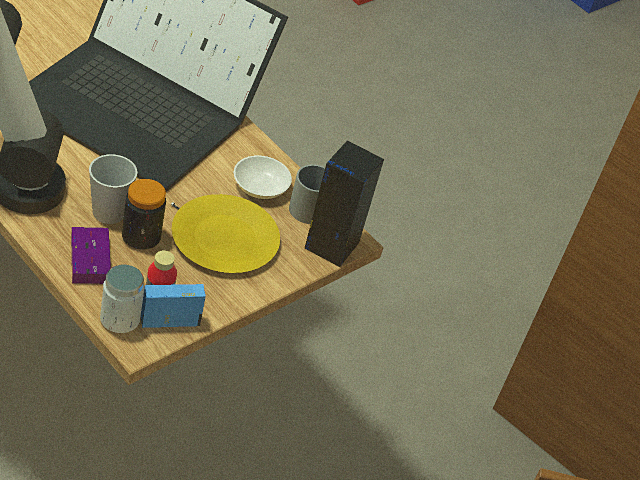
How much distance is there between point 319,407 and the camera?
2.90 meters

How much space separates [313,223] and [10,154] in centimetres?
50.4

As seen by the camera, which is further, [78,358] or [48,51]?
[78,358]

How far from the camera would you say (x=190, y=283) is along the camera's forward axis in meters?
2.15

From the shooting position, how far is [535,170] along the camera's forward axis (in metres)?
3.61

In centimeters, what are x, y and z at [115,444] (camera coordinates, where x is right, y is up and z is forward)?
(-42.2, -42.2, 273.1)

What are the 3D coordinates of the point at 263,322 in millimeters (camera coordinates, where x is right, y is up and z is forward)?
(-130, -190, 3039)

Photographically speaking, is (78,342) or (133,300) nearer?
(133,300)

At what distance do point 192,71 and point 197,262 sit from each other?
45.1 centimetres

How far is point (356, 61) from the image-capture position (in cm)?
379.7

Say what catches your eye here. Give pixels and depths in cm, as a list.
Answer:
- cup [110,186]: 213.1 cm
- mug [306,192]: 224.8 cm

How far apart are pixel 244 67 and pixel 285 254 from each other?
15.30 inches

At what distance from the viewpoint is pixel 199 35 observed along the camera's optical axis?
2431mm

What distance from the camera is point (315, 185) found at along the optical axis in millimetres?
2318

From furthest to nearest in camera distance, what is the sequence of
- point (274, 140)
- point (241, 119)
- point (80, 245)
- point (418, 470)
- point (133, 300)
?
1. point (274, 140)
2. point (418, 470)
3. point (241, 119)
4. point (80, 245)
5. point (133, 300)

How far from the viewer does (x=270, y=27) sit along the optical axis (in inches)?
93.61

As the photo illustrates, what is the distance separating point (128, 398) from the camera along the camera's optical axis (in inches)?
110.96

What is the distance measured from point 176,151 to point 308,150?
1167 mm
